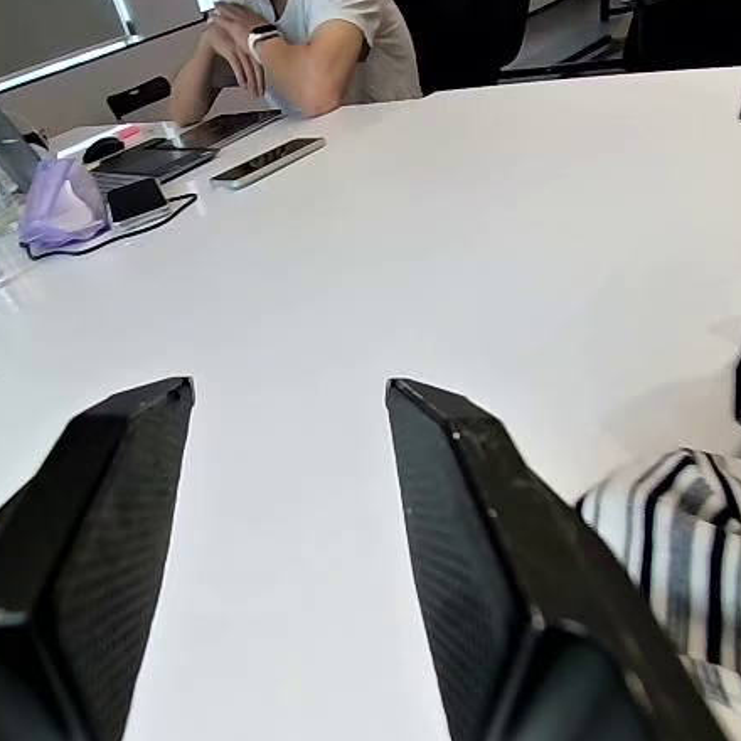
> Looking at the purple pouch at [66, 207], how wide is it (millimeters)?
Best guess: 111 millimeters.
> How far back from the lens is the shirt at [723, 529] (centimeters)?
I'd say 15.7 centimeters.
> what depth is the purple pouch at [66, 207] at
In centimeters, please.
Around 65.6 centimeters.
